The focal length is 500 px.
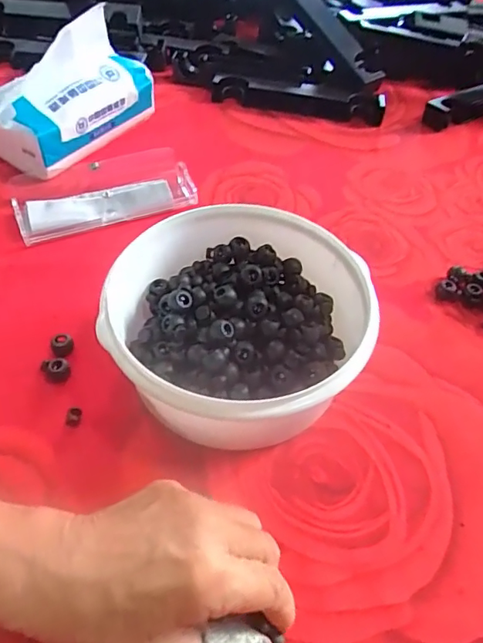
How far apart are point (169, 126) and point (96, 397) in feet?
1.12

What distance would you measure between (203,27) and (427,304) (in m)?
0.49

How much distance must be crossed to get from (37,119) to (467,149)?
1.431 ft

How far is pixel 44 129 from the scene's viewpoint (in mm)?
440

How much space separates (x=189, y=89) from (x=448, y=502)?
0.51 meters

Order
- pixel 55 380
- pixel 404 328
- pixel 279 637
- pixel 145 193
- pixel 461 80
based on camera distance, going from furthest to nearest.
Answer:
pixel 461 80 > pixel 145 193 > pixel 404 328 > pixel 55 380 > pixel 279 637

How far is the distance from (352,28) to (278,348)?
0.50 metres

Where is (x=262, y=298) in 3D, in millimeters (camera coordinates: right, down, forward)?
(14, -15, 335)

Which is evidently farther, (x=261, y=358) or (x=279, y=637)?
(x=261, y=358)

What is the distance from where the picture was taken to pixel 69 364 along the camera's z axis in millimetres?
346

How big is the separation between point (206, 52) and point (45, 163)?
0.875 ft

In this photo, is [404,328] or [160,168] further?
[160,168]

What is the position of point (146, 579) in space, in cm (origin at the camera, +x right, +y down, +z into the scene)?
(-3.9, 10.5, 20.4)

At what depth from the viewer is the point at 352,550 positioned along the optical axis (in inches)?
11.25

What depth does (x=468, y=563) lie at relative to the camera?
11.13 inches

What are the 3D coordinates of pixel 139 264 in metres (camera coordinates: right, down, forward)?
(-0.069, -0.039, 0.339)

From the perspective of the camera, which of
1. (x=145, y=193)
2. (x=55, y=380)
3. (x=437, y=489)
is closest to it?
(x=437, y=489)

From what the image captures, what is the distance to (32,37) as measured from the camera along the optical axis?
23.30 inches

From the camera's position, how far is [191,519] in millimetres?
224

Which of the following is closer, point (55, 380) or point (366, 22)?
point (55, 380)

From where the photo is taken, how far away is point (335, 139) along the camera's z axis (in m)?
0.54

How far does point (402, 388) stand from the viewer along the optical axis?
0.35m

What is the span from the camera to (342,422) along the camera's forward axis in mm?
331
